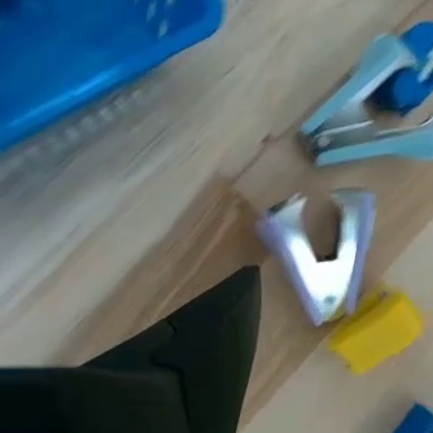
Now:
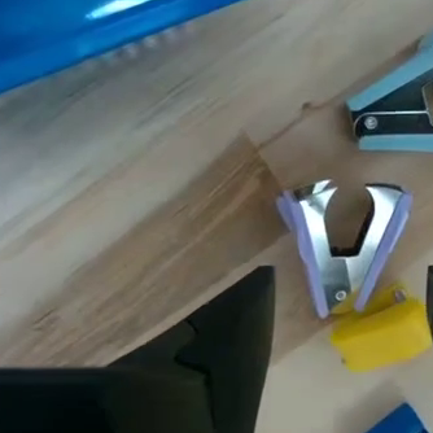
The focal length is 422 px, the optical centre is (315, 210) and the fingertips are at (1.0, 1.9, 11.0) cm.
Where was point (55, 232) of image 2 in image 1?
[56, 289]
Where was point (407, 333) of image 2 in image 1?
[398, 322]
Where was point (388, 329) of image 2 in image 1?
[377, 325]
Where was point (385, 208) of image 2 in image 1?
[352, 209]
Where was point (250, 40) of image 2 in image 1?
[211, 91]
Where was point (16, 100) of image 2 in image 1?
[10, 175]
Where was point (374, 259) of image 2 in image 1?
[355, 261]
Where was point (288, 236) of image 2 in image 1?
[272, 257]
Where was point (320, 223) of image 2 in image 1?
[298, 234]
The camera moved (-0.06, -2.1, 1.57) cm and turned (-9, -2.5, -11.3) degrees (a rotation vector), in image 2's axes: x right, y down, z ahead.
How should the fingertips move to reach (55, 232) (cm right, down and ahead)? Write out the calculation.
Same point in image 1: (56, 289)
Lens distortion: small
Without the rotation = (56, 289) rotated by (9, 2.5, 11.3) degrees = (79, 173)
Disparity in y = 173 − 232 = -59 px
Pixels from centre = 173 − 210 = -37 px
Depth = (focal length × move down − pixels from centre × move ahead) ÷ disparity = (422 × (-2.1) − (-37) × 1.57) ÷ (-59) = (-886.2 − (-58.09)) ÷ (-59) = -828.11 ÷ (-59) = 14.0 cm
Right of the camera = (x − centre x) × depth ÷ focal length = (55 − 315) × 14.0 ÷ 422 = -8.6 cm
Down from the camera = (y − centre y) × depth ÷ focal length = (232 − 210) × 14.0 ÷ 422 = 0.7 cm
From the fingertips = (right, down, depth) − fingertips = (-8.6, 0.7, 14.0) − (1.0, 1.9, 11.0) = (-9.6, -1.2, 3.0) cm
Is that point where the fingertips would close? no
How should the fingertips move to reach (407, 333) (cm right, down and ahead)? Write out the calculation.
Same point in image 1: (398, 322)
Lens distortion: small
Without the rotation = (398, 322) rotated by (9, 2.5, 11.3) degrees = (398, 270)
Disparity in y = 270 − 333 = -63 px
Pixels from centre = 270 − 210 = 60 px
Depth = (focal length × move down − pixels from centre × move ahead) ÷ disparity = (422 × (-2.1) − 60 × 1.57) ÷ (-63) = (-886.2 − 94.2) ÷ (-63) = -980.4 ÷ (-63) = 15.6 cm
Right of the camera = (x − centre x) × depth ÷ focal length = (407 − 315) × 15.6 ÷ 422 = 3.4 cm
Down from the camera = (y − centre y) × depth ÷ focal length = (333 − 210) × 15.6 ÷ 422 = 4.5 cm
From the fingertips = (right, down, depth) − fingertips = (3.4, 4.5, 15.6) − (1.0, 1.9, 11.0) = (2.4, 2.6, 4.6) cm
Is that point where the fingertips would close? no
